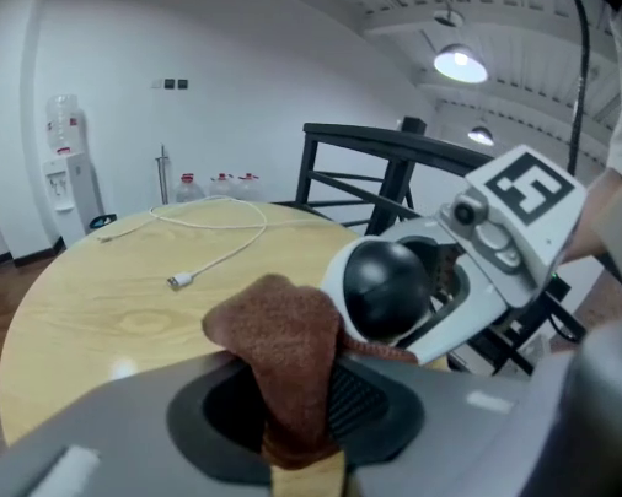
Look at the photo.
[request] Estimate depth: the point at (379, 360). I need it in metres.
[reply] 0.079 m
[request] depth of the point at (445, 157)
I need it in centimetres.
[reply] 41.5 cm
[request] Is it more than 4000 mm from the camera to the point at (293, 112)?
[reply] No
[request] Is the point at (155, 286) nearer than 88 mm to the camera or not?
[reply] No
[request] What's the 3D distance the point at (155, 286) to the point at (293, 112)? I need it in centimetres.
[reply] 227.7 cm
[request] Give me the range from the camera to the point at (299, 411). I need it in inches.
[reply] 2.9 in
